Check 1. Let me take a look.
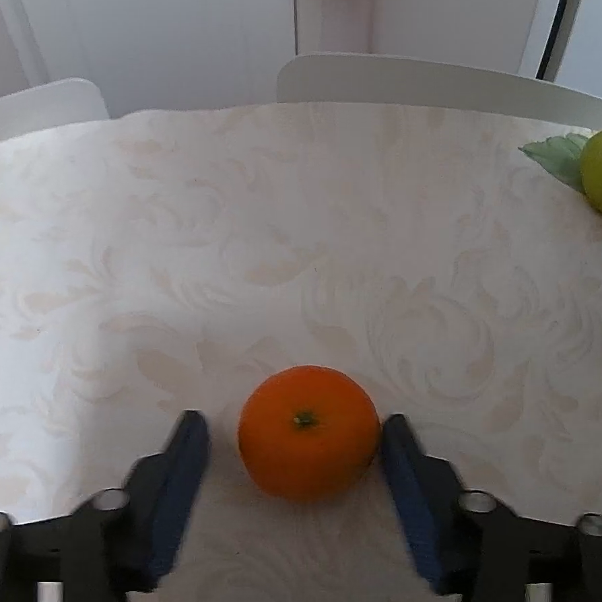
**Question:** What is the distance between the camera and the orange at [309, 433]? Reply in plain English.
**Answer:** From where the picture was taken, the orange at [309, 433] is about 9.6 cm away.

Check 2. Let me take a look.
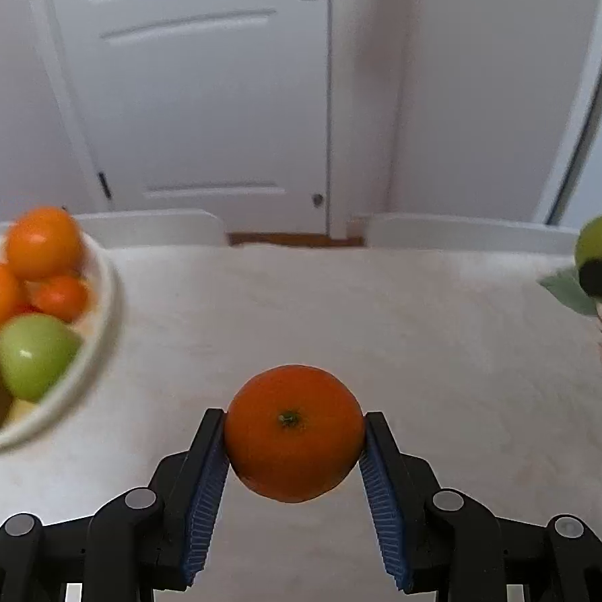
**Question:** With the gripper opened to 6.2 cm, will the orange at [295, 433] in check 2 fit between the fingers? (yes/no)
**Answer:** Yes

